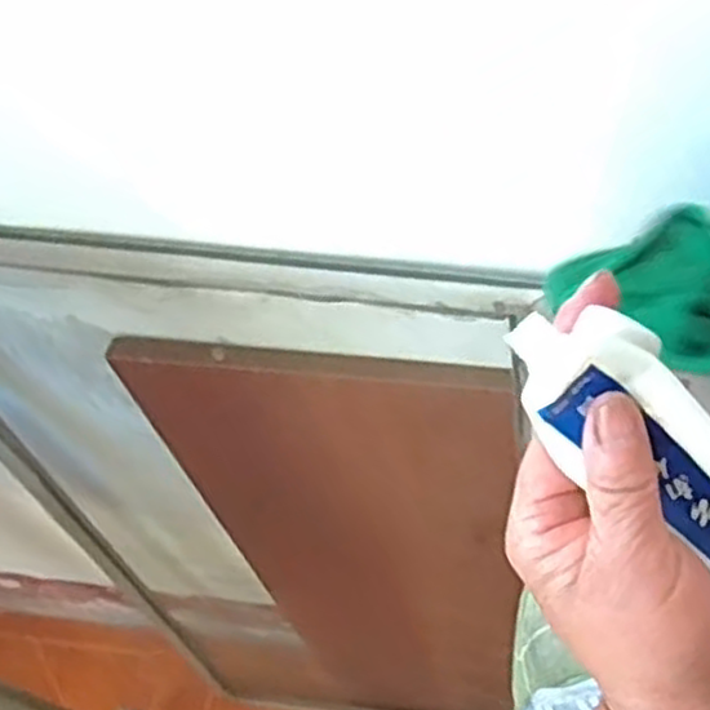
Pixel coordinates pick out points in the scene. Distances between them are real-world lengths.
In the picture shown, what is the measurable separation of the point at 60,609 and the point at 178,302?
0.91m

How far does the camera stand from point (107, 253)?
604mm

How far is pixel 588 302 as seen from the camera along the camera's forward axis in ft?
0.95

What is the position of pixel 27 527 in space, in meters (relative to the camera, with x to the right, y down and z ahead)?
(-0.362, 0.206, 1.154)

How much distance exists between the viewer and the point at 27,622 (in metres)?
1.42

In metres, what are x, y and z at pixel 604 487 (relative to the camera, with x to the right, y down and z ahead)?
(0.070, 0.038, 0.252)

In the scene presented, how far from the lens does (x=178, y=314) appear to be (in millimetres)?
638

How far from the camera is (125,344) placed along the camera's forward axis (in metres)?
0.70

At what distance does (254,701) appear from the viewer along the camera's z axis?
50.34 inches

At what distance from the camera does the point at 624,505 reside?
0.25 meters

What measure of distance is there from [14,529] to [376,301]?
0.76 m

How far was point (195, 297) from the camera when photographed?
0.61 m

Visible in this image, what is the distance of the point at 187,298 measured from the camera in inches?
24.36

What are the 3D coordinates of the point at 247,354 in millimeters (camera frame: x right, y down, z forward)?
(-68, 4, 674)

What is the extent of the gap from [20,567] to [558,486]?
1.17m
